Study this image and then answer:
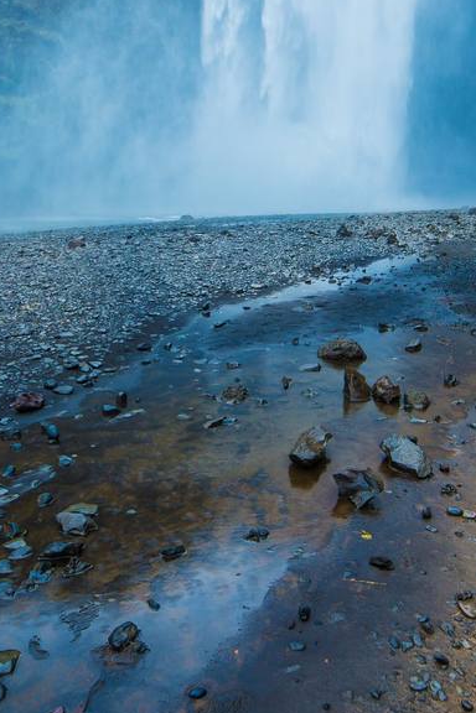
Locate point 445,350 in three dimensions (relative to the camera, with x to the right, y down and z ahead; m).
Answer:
(4.08, -0.20, 9.96)

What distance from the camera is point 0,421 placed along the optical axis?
300 inches

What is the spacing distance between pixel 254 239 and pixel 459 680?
2148cm

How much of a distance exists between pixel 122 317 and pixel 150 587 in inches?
329

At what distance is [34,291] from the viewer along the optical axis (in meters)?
13.8

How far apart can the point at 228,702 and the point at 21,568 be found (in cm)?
241

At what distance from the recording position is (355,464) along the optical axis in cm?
640

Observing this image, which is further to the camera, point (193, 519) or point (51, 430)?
point (51, 430)

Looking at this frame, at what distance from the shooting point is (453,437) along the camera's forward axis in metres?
6.84

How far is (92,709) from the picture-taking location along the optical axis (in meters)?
3.69

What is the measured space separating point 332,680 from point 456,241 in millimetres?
22043

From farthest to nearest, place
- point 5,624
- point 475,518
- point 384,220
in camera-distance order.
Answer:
point 384,220
point 475,518
point 5,624

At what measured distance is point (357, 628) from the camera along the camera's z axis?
4182 millimetres

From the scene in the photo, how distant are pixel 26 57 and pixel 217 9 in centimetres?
2444

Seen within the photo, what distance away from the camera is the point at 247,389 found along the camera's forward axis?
8.81m

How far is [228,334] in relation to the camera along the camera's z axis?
1146 centimetres

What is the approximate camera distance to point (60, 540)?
534 centimetres

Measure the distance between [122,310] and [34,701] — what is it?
9830 mm

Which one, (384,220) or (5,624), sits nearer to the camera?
(5,624)

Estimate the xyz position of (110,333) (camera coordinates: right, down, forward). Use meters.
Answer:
(-2.84, -0.62, 11.23)

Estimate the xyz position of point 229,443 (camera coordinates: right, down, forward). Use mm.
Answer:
(-118, 1135, 7131)

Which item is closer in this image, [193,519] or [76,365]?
[193,519]

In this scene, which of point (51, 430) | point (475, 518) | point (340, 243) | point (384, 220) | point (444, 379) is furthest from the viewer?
point (384, 220)
